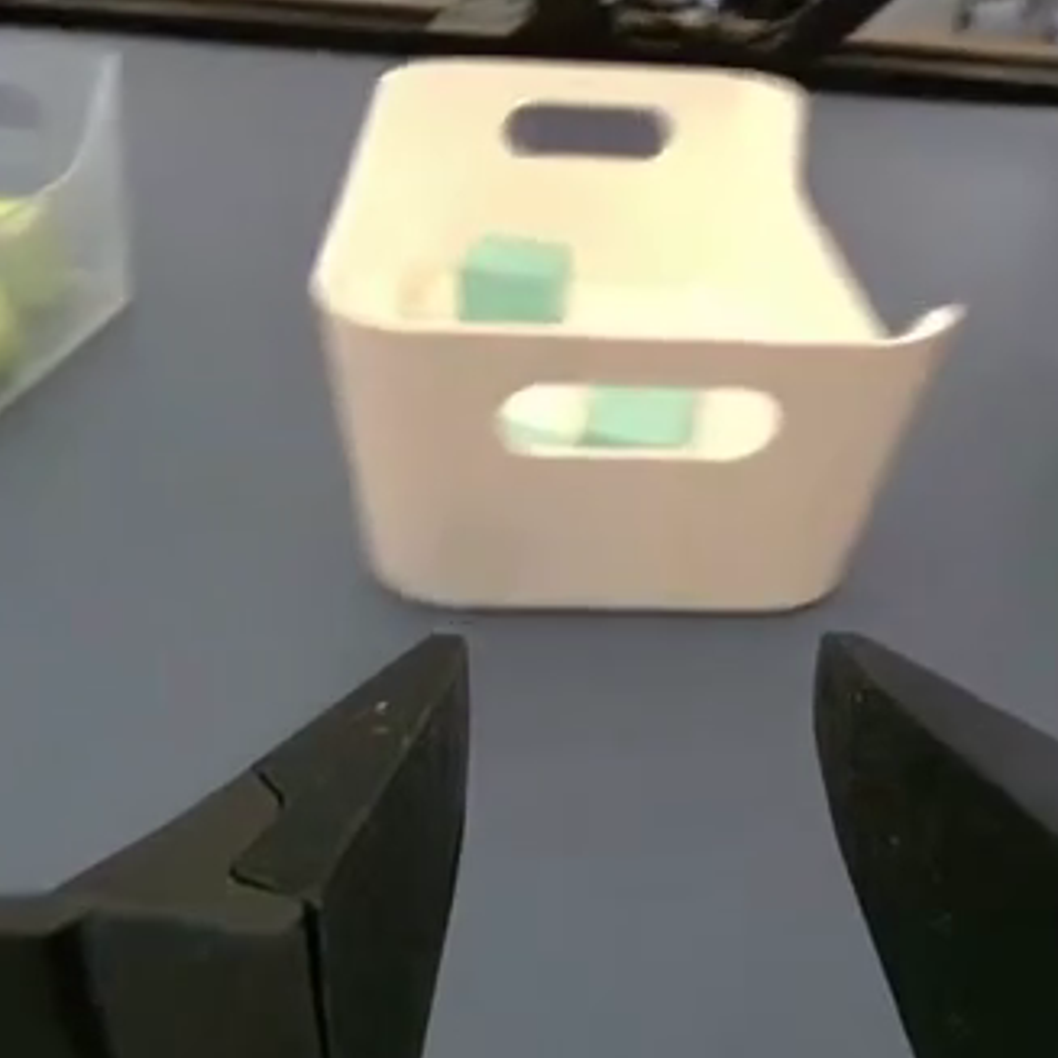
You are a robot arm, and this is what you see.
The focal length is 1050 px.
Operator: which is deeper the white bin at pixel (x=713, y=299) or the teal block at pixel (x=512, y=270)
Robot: The white bin.
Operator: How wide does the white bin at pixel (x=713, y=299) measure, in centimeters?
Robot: 13.0 cm.
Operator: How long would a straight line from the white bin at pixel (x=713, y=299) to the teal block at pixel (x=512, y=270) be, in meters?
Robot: 0.089 m.
